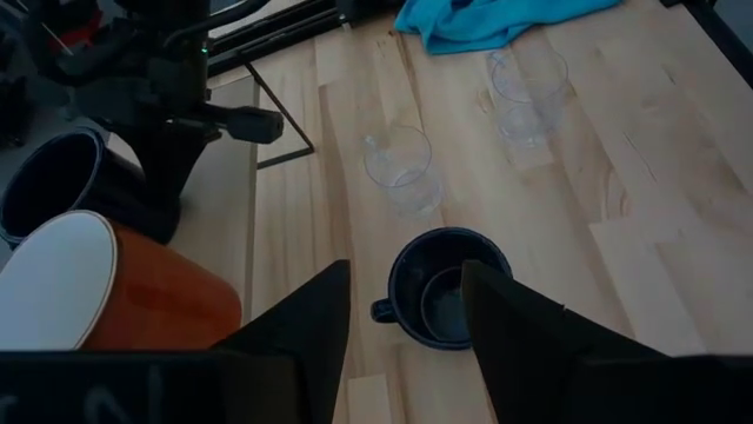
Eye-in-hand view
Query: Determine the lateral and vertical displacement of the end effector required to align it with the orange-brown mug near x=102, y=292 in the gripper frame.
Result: Shift 14.6 centimeters left and 4.3 centimeters down.
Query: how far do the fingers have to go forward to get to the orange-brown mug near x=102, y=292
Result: Around 6.4 centimeters forward.
